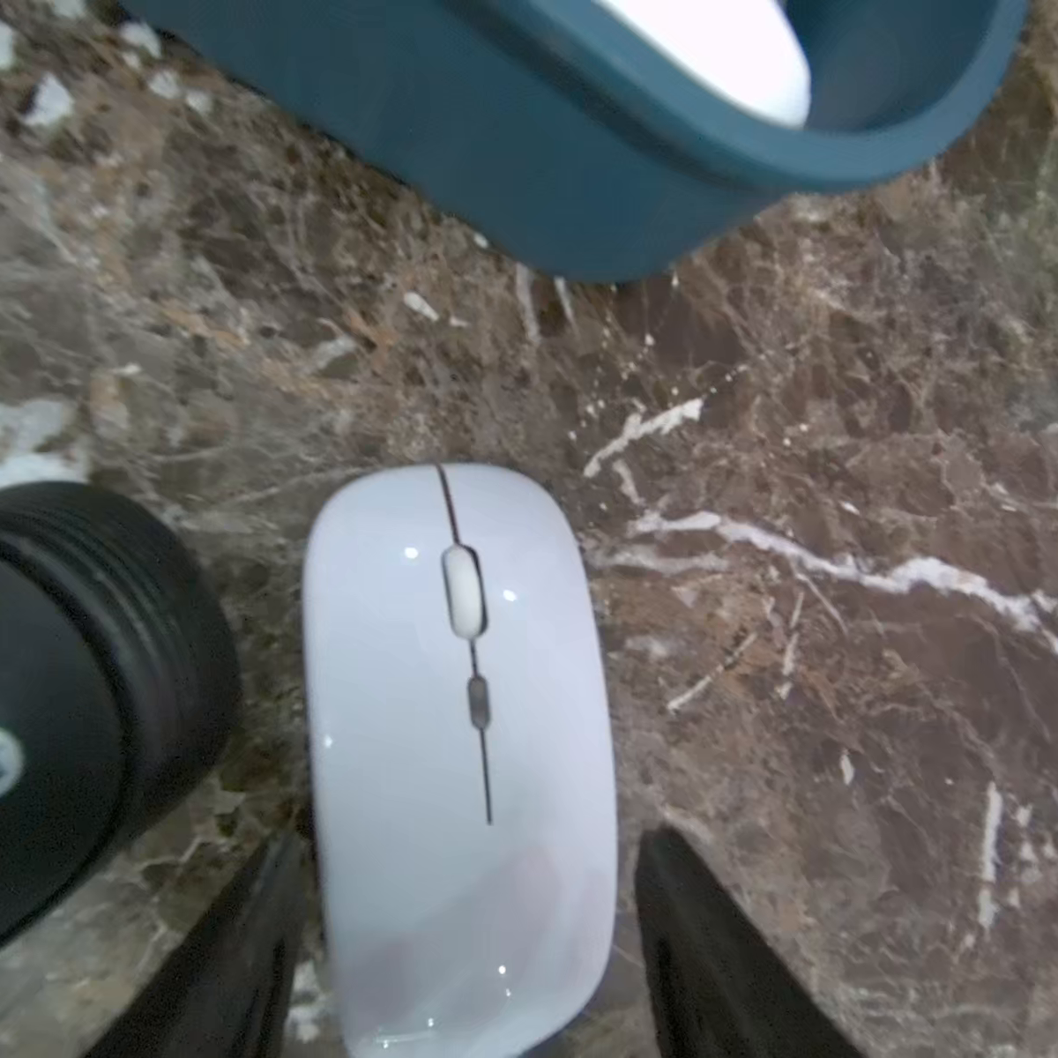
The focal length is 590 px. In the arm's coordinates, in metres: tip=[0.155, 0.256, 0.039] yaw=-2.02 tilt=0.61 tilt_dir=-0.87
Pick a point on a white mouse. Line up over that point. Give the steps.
White mouse: pixel (467, 861)
Spot straight below the gripper: (457, 851)
Gap right in the image: about 0.002 m
Gap up in the image: about -0.002 m
Image right, in the arm's axes = (cos(yaw), sin(yaw)) = (cos(-2.02), sin(-2.02)) = (-0.434, -0.901)
Image up, in the arm's axes = (-sin(yaw), cos(yaw)) = (0.901, -0.434)
Move = gap right * image right + gap up * image up = 0.002 * (-0.434, -0.901) + (-0.002) * (0.901, -0.434) = (-0.003, -0.001) m
New position = tip + move = (0.155, 0.256) + (-0.003, -0.001) = (0.152, 0.255) m
Distance to move = sqrt((-0.003)^2 + (-0.001)^2) = 0.003 m
Lined up before the move (within 0.02 m)? 0.003 < 0.02, so yes
